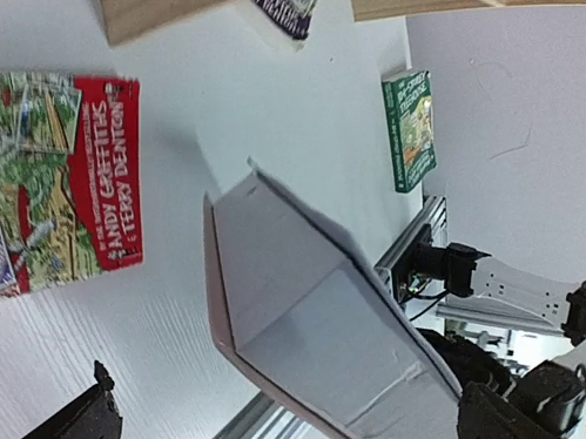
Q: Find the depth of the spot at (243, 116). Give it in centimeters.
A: 36.4 cm
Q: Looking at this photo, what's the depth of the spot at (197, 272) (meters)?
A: 0.337 m
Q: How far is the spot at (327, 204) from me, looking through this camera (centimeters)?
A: 49.8 cm
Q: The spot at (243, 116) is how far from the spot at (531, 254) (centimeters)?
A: 74.7 cm
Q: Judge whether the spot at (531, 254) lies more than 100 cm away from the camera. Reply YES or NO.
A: NO
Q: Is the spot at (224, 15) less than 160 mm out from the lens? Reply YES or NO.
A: NO
